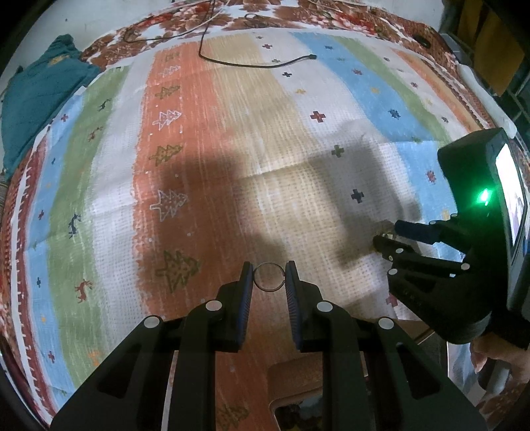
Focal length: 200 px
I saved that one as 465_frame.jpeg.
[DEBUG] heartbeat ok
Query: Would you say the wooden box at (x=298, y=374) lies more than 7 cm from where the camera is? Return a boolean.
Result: true
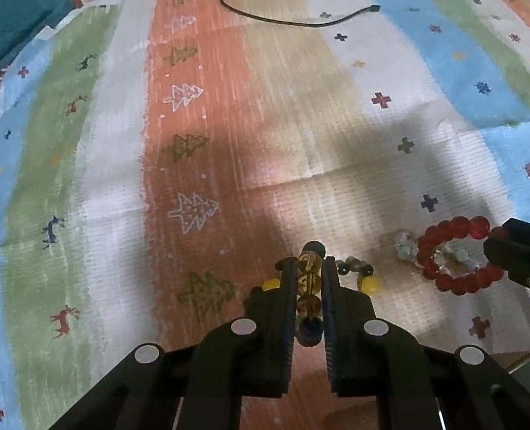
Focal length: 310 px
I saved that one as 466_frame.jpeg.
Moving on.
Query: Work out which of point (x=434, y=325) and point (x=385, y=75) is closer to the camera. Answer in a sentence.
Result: Weighing point (x=434, y=325) against point (x=385, y=75) for camera distance, the nearer is point (x=434, y=325).
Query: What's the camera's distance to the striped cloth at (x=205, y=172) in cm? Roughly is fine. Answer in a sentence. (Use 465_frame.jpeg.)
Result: The picture puts the striped cloth at (x=205, y=172) at a depth of 20 cm.
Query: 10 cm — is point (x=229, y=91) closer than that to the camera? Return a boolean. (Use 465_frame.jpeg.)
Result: false
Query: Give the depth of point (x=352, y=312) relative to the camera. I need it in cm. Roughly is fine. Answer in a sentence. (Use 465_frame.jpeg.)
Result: The estimated depth of point (x=352, y=312) from the camera is 16 cm.
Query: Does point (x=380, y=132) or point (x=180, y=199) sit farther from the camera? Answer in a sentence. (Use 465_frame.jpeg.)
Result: Of point (x=380, y=132) and point (x=180, y=199), the one with the larger depth is point (x=380, y=132).
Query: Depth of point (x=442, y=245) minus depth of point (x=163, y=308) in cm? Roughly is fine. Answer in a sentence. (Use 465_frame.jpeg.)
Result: The front-to-back separation from point (x=163, y=308) back to point (x=442, y=245) is 3 cm.
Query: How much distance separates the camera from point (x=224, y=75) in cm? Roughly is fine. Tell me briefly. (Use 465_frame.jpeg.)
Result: The picture puts point (x=224, y=75) at a depth of 26 cm.
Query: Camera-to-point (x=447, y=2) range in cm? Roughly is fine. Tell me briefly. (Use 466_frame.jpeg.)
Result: The depth at point (x=447, y=2) is 36 cm.
